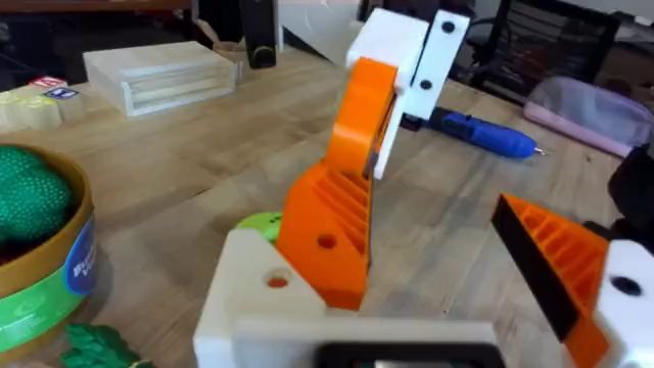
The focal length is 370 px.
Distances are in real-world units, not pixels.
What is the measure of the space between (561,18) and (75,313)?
208.6cm

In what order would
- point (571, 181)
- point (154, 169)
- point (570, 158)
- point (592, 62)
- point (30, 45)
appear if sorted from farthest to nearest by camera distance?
1. point (592, 62)
2. point (30, 45)
3. point (570, 158)
4. point (571, 181)
5. point (154, 169)

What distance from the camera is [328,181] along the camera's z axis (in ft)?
0.56

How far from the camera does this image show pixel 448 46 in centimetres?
22.4

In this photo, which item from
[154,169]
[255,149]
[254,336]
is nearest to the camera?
[254,336]

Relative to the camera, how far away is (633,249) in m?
0.12

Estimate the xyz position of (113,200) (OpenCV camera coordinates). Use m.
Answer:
(-0.227, 0.014, 0.401)

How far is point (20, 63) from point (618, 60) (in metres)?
2.49

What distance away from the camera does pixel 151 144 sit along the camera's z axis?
496mm

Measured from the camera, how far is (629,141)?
2.437 feet

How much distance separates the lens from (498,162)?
641 mm

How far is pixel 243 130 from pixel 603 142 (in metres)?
0.72

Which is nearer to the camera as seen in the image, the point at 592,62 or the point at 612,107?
the point at 612,107

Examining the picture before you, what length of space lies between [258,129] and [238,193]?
16.2cm

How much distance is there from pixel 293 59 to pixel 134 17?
343.6 centimetres

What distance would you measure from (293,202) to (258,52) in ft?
0.80

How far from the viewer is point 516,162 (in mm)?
655

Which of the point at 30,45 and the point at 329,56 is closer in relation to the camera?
the point at 329,56

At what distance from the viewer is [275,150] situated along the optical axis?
0.54 meters

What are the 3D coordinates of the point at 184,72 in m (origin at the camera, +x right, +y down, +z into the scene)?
(-0.224, -0.186, 0.598)

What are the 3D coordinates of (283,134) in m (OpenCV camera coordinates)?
(-0.063, -0.083, 0.581)

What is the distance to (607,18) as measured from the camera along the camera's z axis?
5.246 feet

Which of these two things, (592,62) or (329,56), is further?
(592,62)
